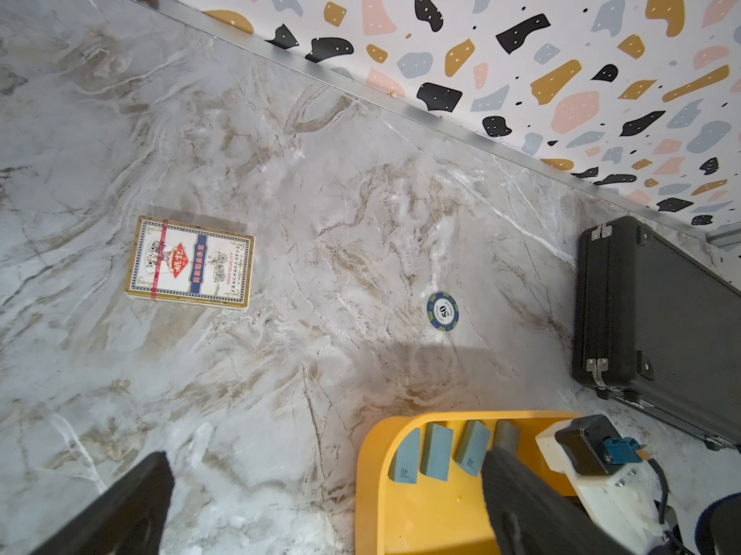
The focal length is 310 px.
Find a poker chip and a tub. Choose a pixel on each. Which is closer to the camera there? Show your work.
Poker chip: at (442, 311), depth ≈ 33.6 cm
Tub: at (372, 479), depth ≈ 23.5 cm
Comparison: 23.5 < 33.6
Closer: tub
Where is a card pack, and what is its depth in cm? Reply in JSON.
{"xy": [191, 262], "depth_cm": 24.5}
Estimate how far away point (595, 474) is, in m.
0.23
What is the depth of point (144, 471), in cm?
8.4
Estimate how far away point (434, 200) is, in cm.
36.6
